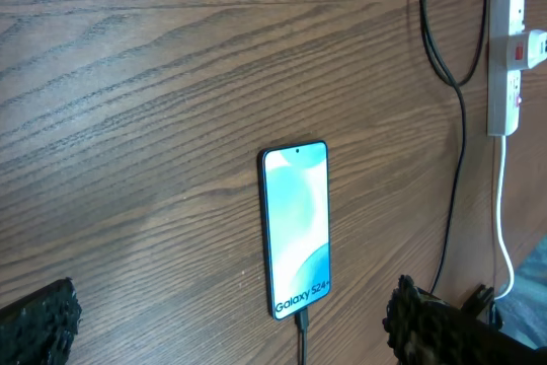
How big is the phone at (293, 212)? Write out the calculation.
Actual span ≈ 15.6 cm
Endpoints: (292, 145), (296, 311)
Span in the image = √((296 − 292)² + (311 − 145)²) = 166 px
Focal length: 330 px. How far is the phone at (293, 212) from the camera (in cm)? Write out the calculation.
Distance = focal length × actual span / span in the image = 330 × 15.6 / 166 = 31.0 cm
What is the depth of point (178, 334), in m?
0.250
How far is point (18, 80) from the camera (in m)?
0.174
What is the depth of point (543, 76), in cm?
64.3
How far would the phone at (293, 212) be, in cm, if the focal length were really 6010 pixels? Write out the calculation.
Distance = focal length × actual span / span in the image = 6010 × 15.6 / 166 = 564.8 cm
